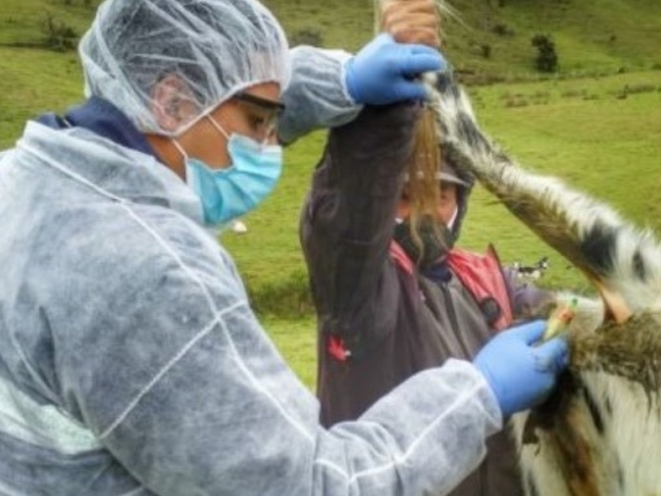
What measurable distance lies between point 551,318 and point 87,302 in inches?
37.6

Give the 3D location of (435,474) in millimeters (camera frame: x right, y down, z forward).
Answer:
(181, 390, 2186)

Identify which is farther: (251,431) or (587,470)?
(587,470)

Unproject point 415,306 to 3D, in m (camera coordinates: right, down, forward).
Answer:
(0.22, 0.15, 3.34)

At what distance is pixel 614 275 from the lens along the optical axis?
233 cm

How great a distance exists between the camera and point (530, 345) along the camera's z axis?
2393 mm

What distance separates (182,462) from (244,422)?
12 cm

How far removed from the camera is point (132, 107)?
228 cm

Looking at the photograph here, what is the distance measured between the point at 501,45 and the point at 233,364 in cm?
5744

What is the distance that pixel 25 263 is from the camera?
207 cm

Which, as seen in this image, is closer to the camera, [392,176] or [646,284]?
[646,284]

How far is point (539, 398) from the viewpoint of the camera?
235 cm

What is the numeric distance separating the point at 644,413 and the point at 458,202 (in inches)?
55.2

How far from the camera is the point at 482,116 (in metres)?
36.9

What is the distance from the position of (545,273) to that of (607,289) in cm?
292

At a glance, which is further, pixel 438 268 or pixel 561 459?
pixel 438 268

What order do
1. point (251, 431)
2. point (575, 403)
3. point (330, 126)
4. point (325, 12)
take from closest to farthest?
point (251, 431) < point (575, 403) < point (330, 126) < point (325, 12)

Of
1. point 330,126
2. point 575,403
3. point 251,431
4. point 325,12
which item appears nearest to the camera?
point 251,431

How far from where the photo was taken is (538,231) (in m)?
2.44

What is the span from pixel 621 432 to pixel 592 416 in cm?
8

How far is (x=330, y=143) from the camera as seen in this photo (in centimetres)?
306

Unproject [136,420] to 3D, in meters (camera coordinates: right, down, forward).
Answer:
(-0.30, 0.27, 2.00)

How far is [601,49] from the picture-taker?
6344 cm
